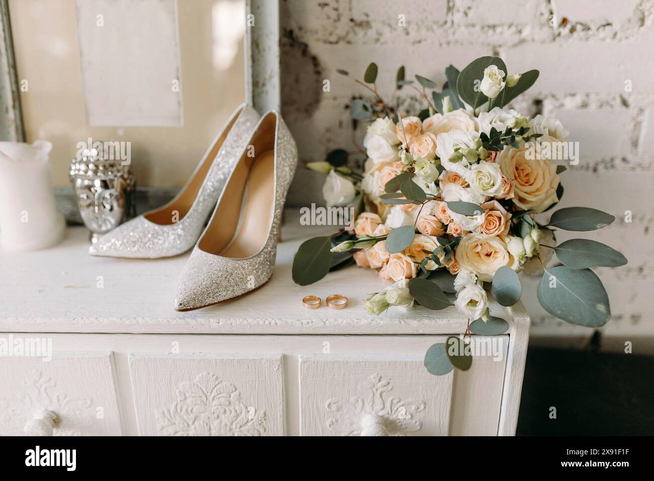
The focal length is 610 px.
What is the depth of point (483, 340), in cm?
64.3
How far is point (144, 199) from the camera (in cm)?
87.6
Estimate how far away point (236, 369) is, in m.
0.65
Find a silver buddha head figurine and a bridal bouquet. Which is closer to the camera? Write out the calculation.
Silver buddha head figurine: at (102, 191), depth ≈ 79.2 cm
Bridal bouquet: at (460, 206), depth ≈ 63.3 cm
Compare the depths: 63.3 < 79.2
Answer: bridal bouquet
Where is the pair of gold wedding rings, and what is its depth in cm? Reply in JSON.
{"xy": [329, 301], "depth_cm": 66.5}
